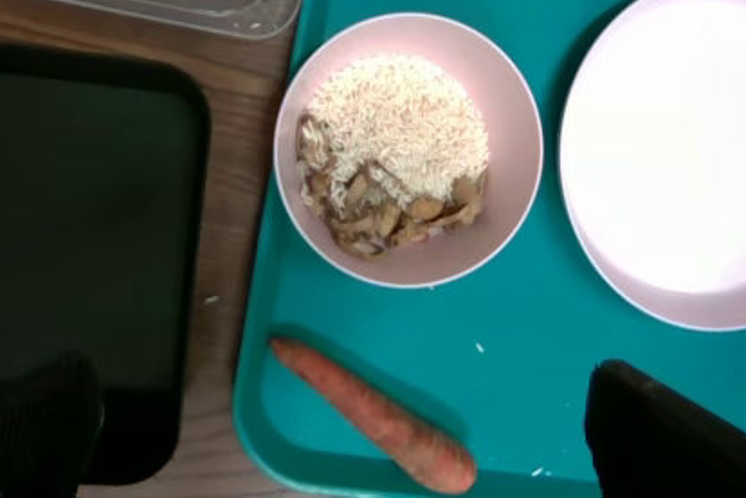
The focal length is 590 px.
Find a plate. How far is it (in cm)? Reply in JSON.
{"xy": [723, 129], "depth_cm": 32.4}
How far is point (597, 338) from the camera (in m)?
0.321
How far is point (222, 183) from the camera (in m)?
0.294
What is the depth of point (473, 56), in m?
0.269
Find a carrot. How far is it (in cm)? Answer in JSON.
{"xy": [422, 450], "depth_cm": 28.6}
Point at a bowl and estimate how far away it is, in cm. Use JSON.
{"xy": [429, 36], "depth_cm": 26.8}
